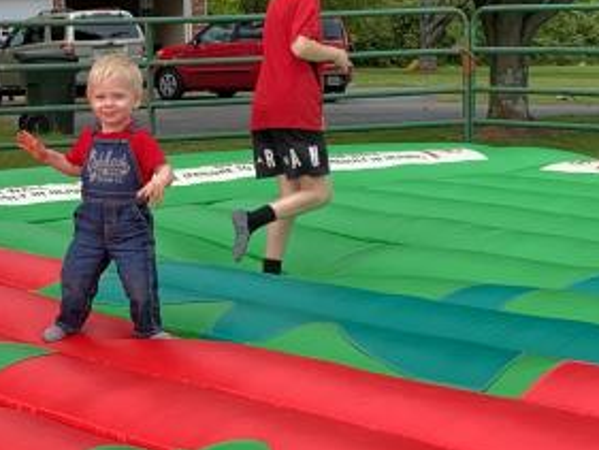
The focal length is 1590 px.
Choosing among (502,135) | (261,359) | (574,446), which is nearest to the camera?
(574,446)

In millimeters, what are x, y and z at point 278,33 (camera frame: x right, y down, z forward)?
(-82, -709, 5918)

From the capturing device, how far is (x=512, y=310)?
16.3ft

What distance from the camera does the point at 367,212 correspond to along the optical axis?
7.25 metres

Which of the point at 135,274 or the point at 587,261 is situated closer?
the point at 135,274

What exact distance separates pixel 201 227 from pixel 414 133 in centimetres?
1276

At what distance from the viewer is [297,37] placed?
19.1ft

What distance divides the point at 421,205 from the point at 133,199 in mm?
3163

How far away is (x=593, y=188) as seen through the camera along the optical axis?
27.3 ft

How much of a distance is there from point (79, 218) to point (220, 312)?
566mm

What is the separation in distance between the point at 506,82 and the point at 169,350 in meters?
17.4

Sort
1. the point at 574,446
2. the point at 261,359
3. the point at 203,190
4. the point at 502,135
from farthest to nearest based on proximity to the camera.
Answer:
1. the point at 502,135
2. the point at 203,190
3. the point at 261,359
4. the point at 574,446

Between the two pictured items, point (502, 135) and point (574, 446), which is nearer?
point (574, 446)

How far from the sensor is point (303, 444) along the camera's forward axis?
133 inches

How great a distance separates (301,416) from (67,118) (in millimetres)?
12420

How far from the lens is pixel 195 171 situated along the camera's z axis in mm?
8791

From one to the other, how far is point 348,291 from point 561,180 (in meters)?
3.73

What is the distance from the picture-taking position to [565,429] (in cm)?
351

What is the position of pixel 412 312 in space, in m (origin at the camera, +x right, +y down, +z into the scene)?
(0.33, 0.26, 4.84)

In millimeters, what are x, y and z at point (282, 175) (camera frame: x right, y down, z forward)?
(-67, -182, 5944)

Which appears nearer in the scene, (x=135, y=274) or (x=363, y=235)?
(x=135, y=274)

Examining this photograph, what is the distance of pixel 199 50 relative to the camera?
2326cm

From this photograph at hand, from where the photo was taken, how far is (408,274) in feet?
18.8
